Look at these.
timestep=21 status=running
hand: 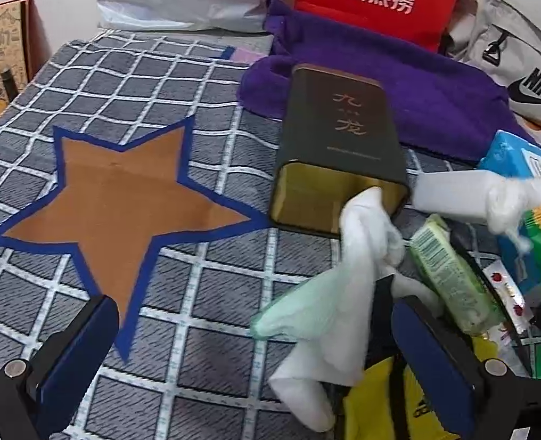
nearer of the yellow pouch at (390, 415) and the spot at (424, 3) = The yellow pouch at (390, 415).
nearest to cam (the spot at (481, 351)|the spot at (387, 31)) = The spot at (481, 351).
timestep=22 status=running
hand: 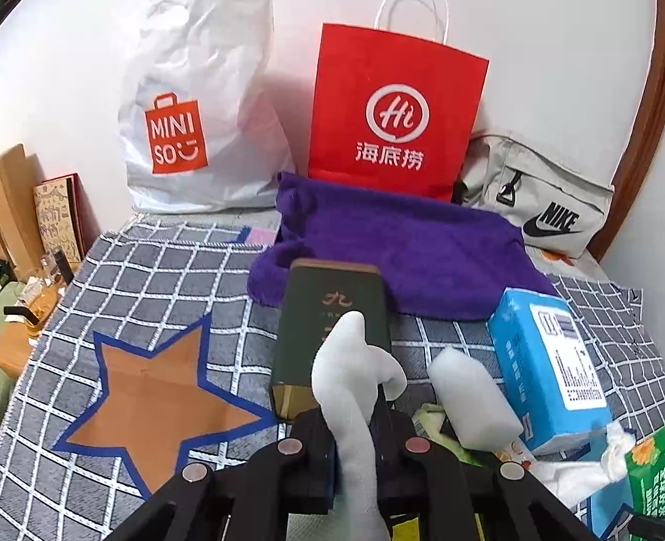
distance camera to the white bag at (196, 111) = 290 mm.
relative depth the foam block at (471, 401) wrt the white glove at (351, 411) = 98 mm.
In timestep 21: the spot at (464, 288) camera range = 157 mm.
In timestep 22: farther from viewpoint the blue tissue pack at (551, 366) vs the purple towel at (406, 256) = The purple towel.
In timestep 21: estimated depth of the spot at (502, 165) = 247 mm.
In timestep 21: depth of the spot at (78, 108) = 256 mm.
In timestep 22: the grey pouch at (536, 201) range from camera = 418 mm.
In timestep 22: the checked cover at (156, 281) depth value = 302 mm.
